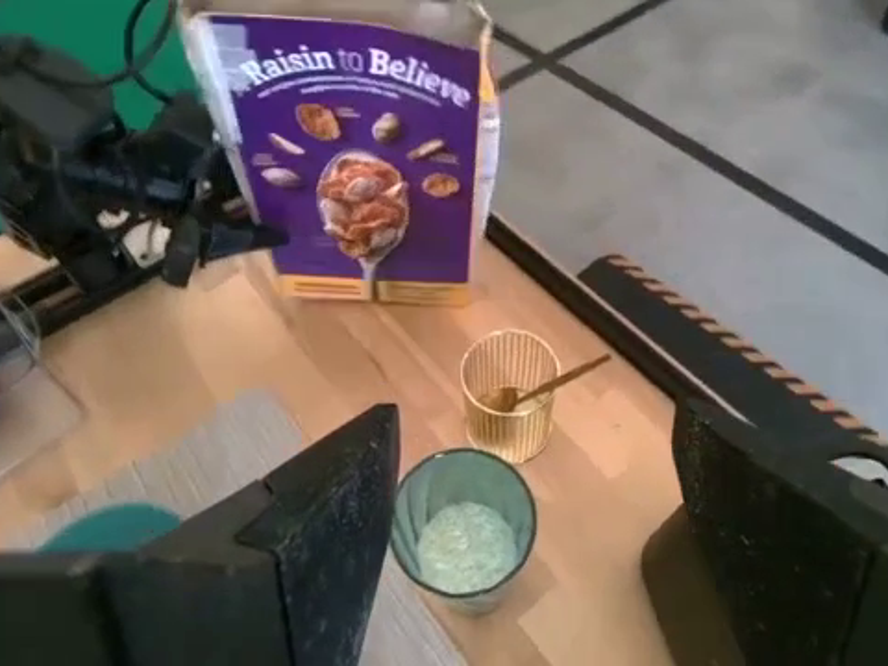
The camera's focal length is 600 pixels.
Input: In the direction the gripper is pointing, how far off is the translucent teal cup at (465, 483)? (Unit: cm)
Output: 26.5 centimeters
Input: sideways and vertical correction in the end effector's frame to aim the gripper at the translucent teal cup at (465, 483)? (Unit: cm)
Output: left by 1.9 centimeters, then down by 19.5 centimeters
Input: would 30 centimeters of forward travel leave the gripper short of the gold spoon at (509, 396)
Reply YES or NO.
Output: YES
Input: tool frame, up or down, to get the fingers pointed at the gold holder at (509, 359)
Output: down
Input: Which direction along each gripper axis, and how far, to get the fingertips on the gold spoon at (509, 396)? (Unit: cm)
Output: right by 1.8 centimeters, then down by 19.2 centimeters, then forward by 39.6 centimeters
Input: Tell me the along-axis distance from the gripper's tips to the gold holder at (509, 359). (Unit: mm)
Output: 386 millimeters
